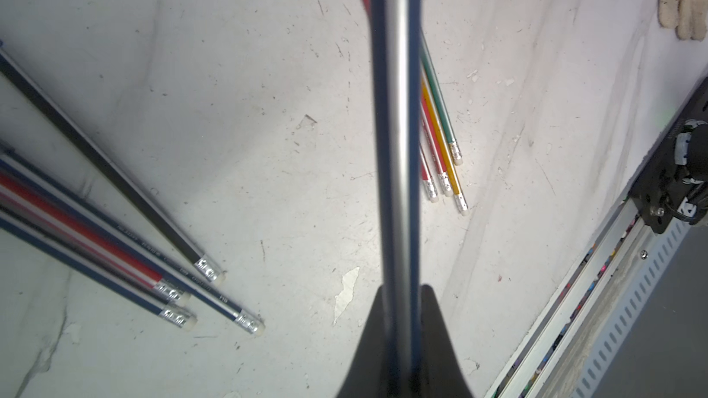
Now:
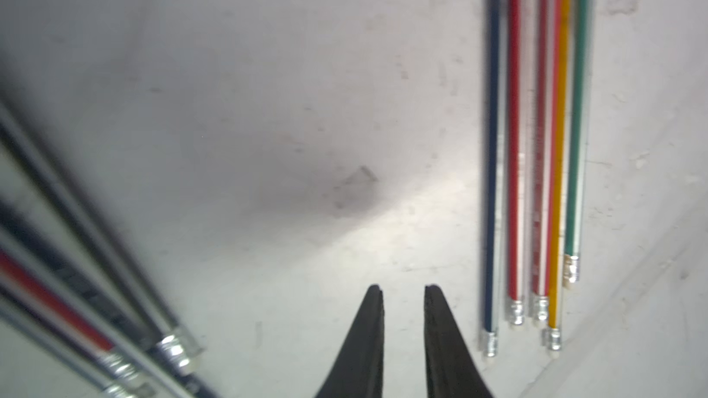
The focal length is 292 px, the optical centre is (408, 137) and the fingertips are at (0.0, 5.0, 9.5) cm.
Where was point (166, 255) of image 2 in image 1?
[187, 204]
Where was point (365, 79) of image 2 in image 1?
[293, 62]
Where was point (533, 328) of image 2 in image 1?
[447, 201]
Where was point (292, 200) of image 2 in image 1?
[266, 147]
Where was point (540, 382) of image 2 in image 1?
[467, 241]
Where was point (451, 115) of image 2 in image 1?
[351, 72]
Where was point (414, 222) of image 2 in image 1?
[348, 145]
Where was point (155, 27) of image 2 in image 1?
[159, 57]
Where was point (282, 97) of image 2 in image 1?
[246, 83]
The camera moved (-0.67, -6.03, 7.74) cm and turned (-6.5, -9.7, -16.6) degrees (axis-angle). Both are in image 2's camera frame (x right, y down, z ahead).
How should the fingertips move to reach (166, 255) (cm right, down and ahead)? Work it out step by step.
In image 1: (187, 204)
Lens distortion: small
With the camera's turn undone = (187, 204) rotated by (6.5, 9.7, 16.6) degrees = (253, 114)
Disparity in y = 114 − 255 = -141 px
Pixels from centre = 114 − 137 = -23 px
Depth = (focal length × move down − pixels from centre × move ahead) / disparity = (292 × (-6.03) − (-23) × 7.74) / (-141) = (-1760.76 − (-178.02)) / (-141) = -1582.74 / (-141) = 11.2 cm
Right of the camera ≈ -9.3 cm
Down from the camera ≈ 4.2 cm
Offset = (right, down, depth) − fingertips = (-9.3, 4.2, 11.2) − (0.0, 5.0, 9.5) = (-9.3, -0.8, 1.7) cm
Between the fingers? no
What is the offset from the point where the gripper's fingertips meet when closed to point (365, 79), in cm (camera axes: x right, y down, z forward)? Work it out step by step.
In image 1: (293, 62)
Lens distortion: small
With the camera's turn undone = (293, 62) rotated by (6.5, 9.7, 16.6) degrees = (373, 7)
Disparity in y = 7 − 79 = -72 px
Pixels from centre = 7 − 137 = -130 px
Depth = (focal length × move down − pixels from centre × move ahead) / disparity = (292 × (-6.03) − (-130) × 7.74) / (-72) = (-1760.76 − (-1006.2)) / (-72) = -754.56 / (-72) = 10.5 cm
Right of the camera ≈ -1.6 cm
Down from the camera ≈ -1.9 cm
Offset = (right, down, depth) − fingertips = (-1.6, -1.9, 10.5) − (0.0, 5.0, 9.5) = (-1.6, -6.9, 1.0) cm
Between the fingers? no
